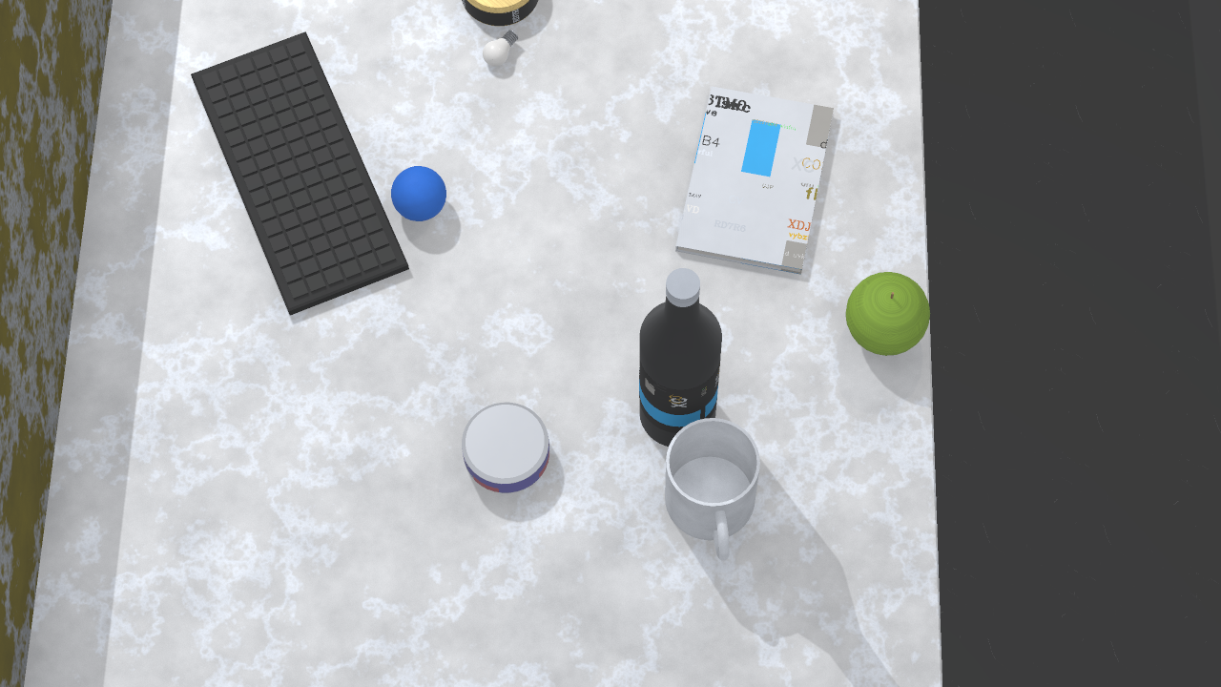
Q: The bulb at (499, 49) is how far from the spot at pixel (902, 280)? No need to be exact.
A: about 0.5 m
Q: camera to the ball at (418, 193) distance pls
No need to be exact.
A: about 2.3 m
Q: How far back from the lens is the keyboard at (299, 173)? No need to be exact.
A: about 2.4 m
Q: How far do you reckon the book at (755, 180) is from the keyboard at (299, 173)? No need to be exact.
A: about 0.5 m
